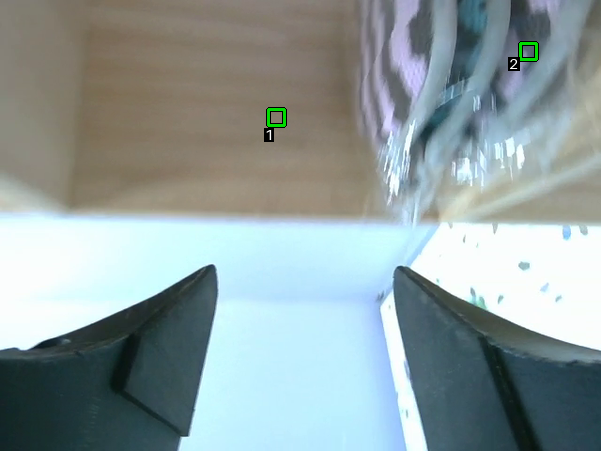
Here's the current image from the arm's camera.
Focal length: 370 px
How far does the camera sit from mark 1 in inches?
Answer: About 8.1 inches.
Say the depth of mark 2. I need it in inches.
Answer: About 4.6 inches.
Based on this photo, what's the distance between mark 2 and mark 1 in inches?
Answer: About 4.9 inches.
